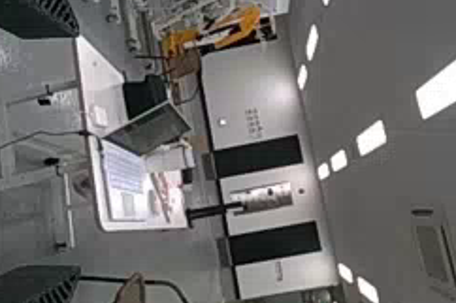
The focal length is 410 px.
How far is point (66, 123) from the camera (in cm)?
264.1
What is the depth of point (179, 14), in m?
5.478
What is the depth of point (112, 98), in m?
1.400
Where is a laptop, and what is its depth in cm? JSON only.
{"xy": [157, 127], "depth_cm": 133.8}
